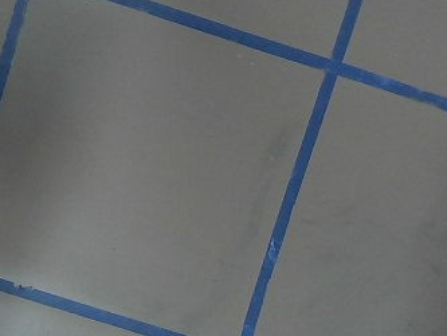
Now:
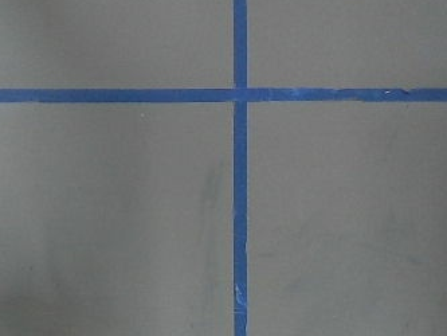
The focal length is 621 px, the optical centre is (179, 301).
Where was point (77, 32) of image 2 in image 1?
out of view
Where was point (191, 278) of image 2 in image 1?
[234, 221]
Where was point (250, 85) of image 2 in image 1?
[346, 61]
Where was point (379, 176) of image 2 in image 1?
[432, 183]
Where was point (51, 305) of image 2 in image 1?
[102, 205]
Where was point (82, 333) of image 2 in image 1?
[121, 239]
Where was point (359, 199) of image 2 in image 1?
[407, 198]
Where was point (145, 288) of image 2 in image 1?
[190, 216]
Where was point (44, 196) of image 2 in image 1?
[126, 103]
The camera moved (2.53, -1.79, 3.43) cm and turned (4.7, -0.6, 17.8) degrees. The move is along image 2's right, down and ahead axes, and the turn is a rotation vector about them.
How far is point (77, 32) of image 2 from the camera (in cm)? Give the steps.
Same point in image 1: out of view, so can't triangulate
Depth: about 46.1 cm
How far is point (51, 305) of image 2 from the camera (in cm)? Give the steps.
Same point in image 1: (102, 205)
Lens distortion: small
Corrected for the turn = (102, 205) rotated by (-4.7, 0.6, -17.8) degrees = (91, 283)
Disparity in x = 91 - 51 = 40 px
Pixels from centre = 91 - 179 = -88 px
Depth = (focal length * move right - pixels from centre * move ahead) / disparity = (621 * 2.53 - (-88) * 3.43) / 40 = (1571.13 - (-301.84)) / 40 = 1872.97 / 40 = 46.8 cm
